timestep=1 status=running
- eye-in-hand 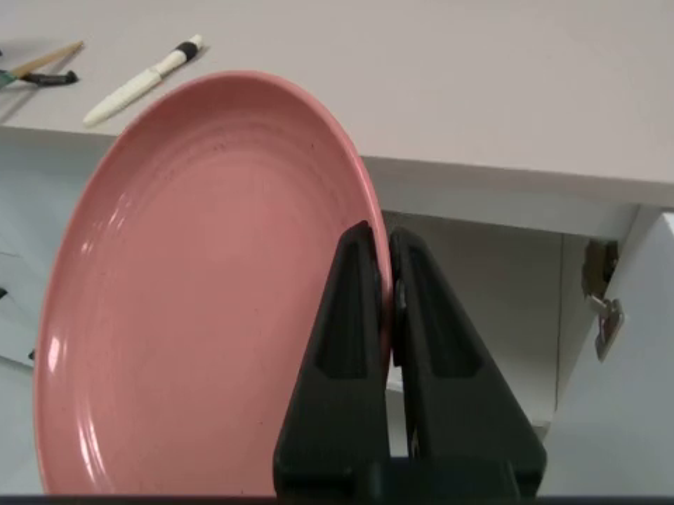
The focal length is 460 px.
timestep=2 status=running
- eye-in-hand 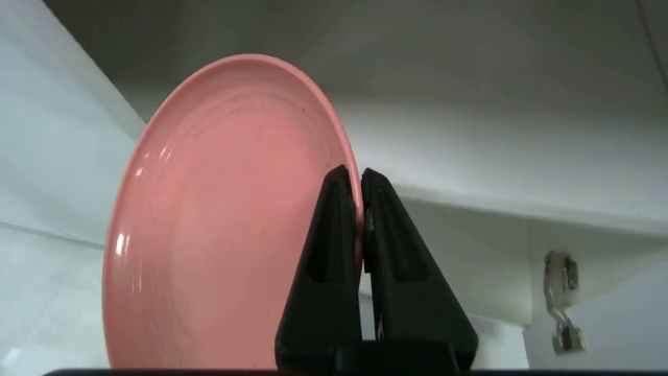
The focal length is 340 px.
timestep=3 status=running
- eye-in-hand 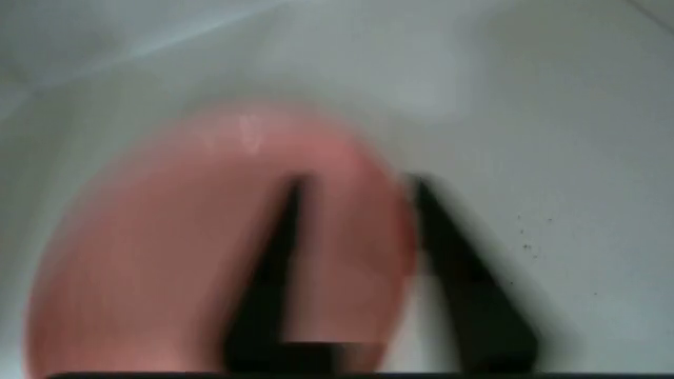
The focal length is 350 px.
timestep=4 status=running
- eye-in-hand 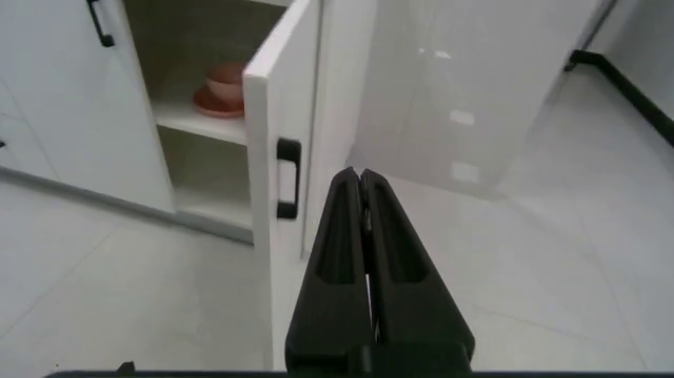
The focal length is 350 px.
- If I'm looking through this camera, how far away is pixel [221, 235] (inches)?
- 41.7 inches
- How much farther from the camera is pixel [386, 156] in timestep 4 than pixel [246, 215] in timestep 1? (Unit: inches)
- 46.0 inches
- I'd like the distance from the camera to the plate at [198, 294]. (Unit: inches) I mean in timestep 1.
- 6.9 inches
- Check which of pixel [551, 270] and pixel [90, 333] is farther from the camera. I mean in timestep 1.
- pixel [551, 270]
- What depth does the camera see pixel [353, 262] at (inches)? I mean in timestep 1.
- 4.3 inches
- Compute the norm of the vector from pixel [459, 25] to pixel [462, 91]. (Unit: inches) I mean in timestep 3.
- 1.7 inches
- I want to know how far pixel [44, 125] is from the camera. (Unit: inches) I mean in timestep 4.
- 36.0 inches
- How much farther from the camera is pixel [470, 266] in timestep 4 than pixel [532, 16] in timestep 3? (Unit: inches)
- 34.1 inches
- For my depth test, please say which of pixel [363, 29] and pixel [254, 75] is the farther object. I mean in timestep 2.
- pixel [363, 29]
